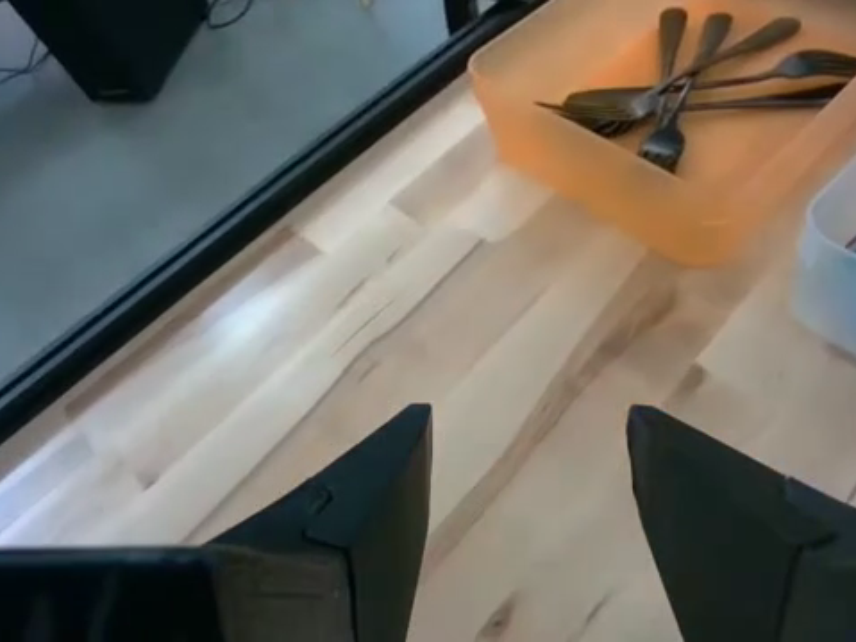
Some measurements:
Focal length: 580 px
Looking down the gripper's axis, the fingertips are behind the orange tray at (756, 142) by 11.2 inches.
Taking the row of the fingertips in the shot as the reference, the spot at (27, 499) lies below it.
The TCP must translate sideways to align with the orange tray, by 6.4 inches to the right.
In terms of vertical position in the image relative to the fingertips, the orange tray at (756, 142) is further up.
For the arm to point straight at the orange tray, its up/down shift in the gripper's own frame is 1.6 inches up.
